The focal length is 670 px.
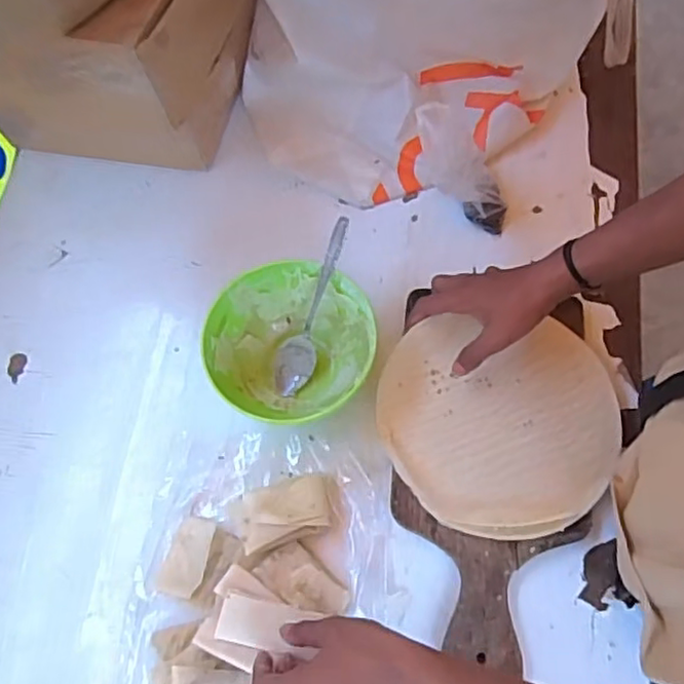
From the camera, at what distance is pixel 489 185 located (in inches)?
24.79

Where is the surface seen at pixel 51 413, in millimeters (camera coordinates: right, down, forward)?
(-282, 69, 650)

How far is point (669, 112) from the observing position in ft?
5.17

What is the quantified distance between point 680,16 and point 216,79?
1.51 metres

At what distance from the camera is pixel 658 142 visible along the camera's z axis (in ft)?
5.09

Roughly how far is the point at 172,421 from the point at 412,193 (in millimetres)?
337

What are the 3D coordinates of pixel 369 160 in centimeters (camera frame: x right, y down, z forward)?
(2.9, -19.5, 71.8)

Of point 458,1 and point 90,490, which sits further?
point 90,490

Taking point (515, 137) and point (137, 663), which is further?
point (515, 137)

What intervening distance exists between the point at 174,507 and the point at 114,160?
39.8 centimetres

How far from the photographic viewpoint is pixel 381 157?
0.72 metres

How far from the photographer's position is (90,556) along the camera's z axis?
1.947ft

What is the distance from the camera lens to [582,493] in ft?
1.84

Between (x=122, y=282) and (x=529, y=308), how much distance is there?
0.41 m

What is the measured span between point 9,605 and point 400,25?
24.80 inches

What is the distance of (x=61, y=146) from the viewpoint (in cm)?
75.9

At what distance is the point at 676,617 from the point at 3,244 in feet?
2.37

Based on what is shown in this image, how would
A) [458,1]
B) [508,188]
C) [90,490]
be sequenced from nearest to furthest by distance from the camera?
[458,1]
[90,490]
[508,188]

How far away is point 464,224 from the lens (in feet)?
2.24

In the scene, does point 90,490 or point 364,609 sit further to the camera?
point 90,490

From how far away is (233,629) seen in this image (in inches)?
20.56

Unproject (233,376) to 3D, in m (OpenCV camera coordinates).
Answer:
(-0.100, 0.032, 0.615)

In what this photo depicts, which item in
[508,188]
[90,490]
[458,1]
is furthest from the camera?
[508,188]
